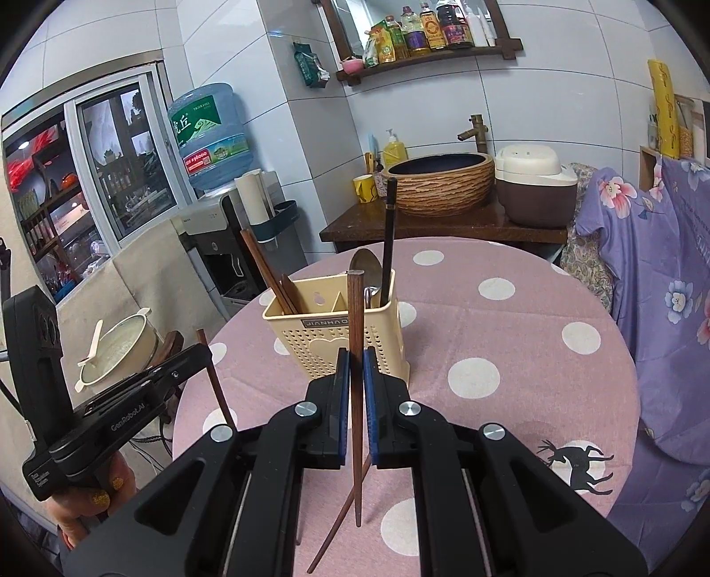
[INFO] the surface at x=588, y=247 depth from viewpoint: 52 cm
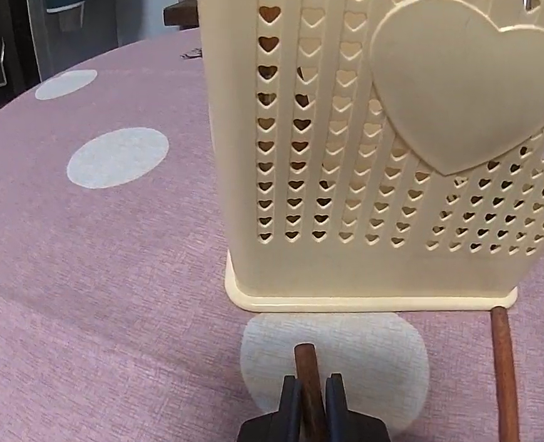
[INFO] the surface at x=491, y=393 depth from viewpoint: 12 cm
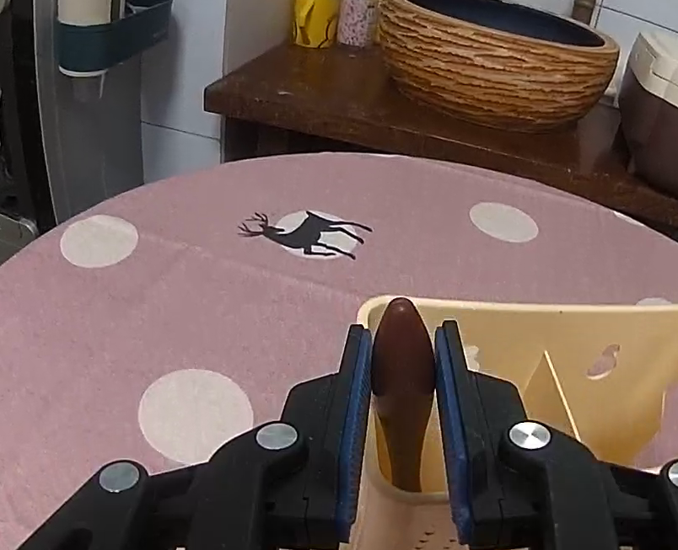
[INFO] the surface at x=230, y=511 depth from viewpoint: 6 cm
